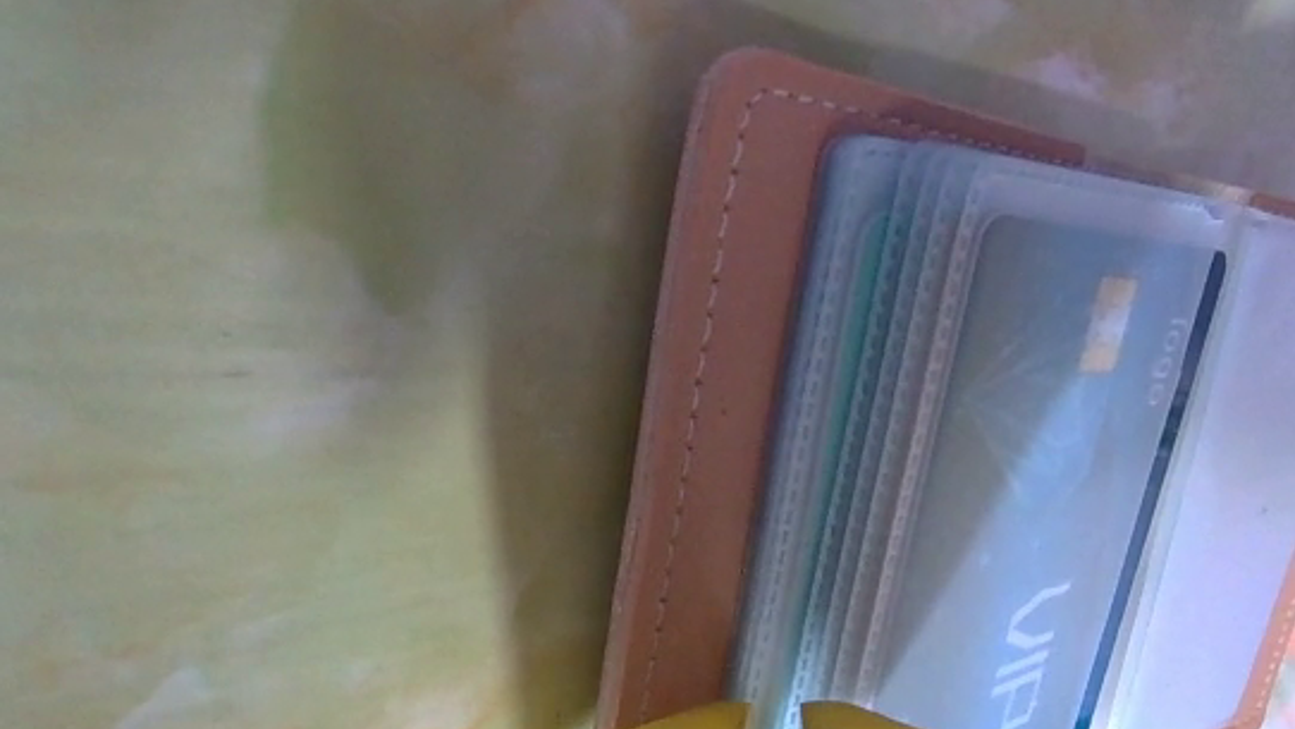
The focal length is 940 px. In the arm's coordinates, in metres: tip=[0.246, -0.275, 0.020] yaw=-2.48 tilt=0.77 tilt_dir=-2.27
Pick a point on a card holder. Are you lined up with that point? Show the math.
Card holder: pixel (696, 374)
Where the gripper would land if lowered vertically: (775, 689)
Error right in the picture ≈ -0.008 m
Error up in the picture ≈ 0.035 m
Picture right, in the arm's axes = (cos(yaw), sin(yaw)) = (cos(-2.48), sin(-2.48)) = (-0.789, -0.614)
Picture up, in the arm's axes = (-sin(yaw), cos(yaw)) = (0.614, -0.789)
Move = error right · picture right + error up · picture up = -0.008 · (-0.789, -0.614) + 0.035 · (0.614, -0.789) = (0.028, -0.023) m
Goal = tip + move = (0.246, -0.275) + (0.028, -0.023) = (0.274, -0.298) m
Length of the move = √(0.028² + (-0.023)²) = 0.036 m
Lined up (within 0.02 m)? 0.036 ≥ 0.02, so no
